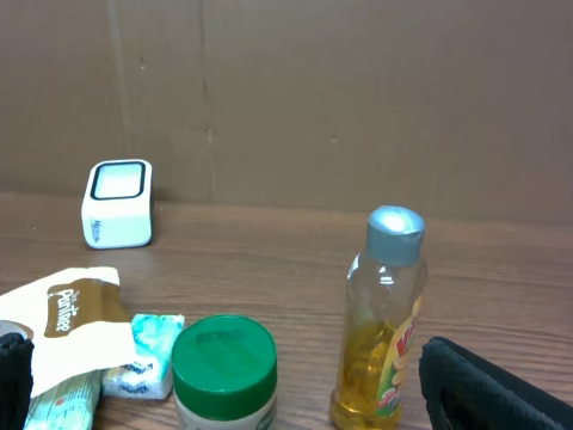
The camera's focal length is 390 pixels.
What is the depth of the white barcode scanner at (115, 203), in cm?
51.3
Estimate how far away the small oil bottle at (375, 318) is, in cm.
22.4
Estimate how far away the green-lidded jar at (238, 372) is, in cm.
22.3
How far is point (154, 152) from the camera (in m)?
0.646
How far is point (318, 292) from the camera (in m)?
0.427
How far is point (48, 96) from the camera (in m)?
0.647
